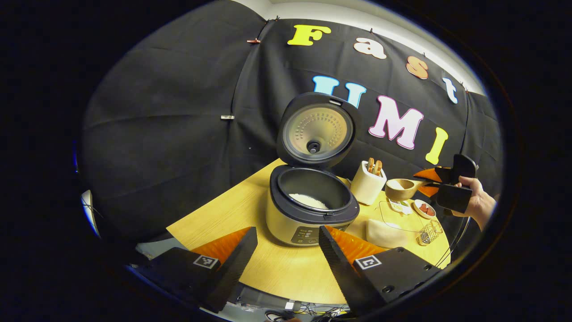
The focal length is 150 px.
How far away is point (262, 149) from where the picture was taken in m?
0.99

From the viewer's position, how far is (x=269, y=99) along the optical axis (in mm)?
845

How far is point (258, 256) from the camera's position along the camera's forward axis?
0.28m

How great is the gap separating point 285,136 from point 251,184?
1.002ft

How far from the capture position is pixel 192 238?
258 millimetres

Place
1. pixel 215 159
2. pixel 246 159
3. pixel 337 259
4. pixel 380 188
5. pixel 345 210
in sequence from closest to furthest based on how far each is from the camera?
pixel 337 259 < pixel 345 210 < pixel 380 188 < pixel 215 159 < pixel 246 159

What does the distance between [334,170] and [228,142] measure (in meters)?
0.77

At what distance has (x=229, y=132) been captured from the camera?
0.93m

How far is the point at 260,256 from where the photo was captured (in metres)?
0.28

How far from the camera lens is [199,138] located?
71.4cm

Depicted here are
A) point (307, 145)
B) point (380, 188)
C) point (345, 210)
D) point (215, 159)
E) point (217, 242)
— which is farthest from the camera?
point (215, 159)

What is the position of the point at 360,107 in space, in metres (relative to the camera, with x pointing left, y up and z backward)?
(-0.441, 0.382, -0.706)

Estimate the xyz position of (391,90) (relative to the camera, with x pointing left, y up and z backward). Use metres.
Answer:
(-0.641, 0.509, -0.583)

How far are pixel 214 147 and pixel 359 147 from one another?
0.93 meters

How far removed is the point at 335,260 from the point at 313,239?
22.8 cm

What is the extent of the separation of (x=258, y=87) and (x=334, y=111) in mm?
738

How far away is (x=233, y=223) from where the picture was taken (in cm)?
36.3

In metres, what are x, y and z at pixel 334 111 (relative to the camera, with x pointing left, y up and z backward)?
(-0.123, 0.155, -0.335)

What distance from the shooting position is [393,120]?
0.65 metres

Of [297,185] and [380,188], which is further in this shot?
[380,188]

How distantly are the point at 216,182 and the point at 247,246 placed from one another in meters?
0.99

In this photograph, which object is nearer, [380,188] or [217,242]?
[217,242]

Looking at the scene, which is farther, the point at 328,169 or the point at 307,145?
the point at 328,169
